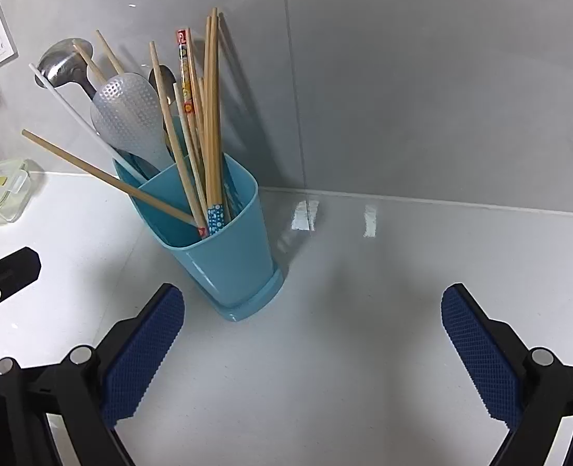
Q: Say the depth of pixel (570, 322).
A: 9.3 inches
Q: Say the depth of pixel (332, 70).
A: 9.7 inches
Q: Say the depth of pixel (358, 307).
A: 11.7 inches
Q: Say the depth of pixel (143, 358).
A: 3.3 inches
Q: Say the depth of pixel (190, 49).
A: 9.0 inches
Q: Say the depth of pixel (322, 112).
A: 11.2 inches
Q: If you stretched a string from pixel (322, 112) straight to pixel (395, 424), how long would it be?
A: 11.4 inches
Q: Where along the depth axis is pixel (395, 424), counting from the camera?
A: 9.0 inches
